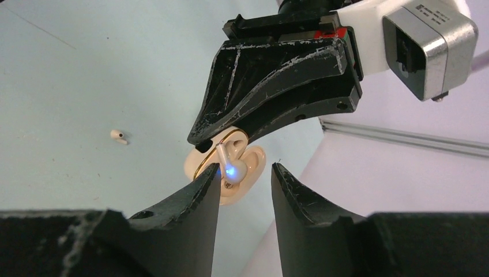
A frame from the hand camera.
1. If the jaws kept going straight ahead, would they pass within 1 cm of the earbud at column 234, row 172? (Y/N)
N.
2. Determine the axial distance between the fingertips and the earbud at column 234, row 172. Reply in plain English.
1.2 cm more.
